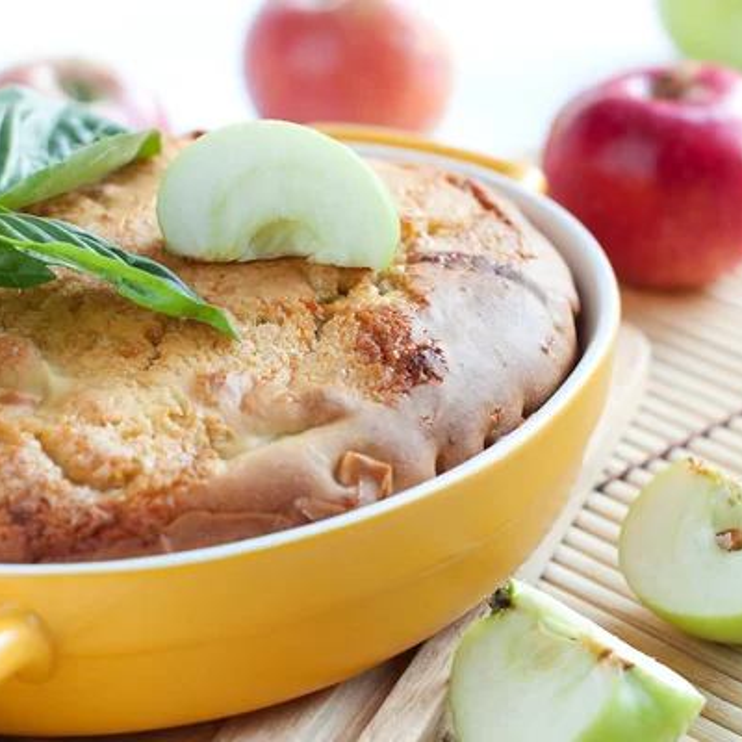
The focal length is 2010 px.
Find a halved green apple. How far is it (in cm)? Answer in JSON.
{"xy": [275, 199], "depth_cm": 49.1}
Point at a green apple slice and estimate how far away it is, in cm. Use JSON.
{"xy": [731, 559], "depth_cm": 49.5}
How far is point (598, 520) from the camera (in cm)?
55.9
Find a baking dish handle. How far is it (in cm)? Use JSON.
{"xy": [434, 147], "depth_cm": 61.3}
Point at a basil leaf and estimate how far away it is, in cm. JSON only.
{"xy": [84, 258], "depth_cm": 46.4}
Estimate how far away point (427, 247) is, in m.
0.519
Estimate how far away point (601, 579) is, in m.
0.536
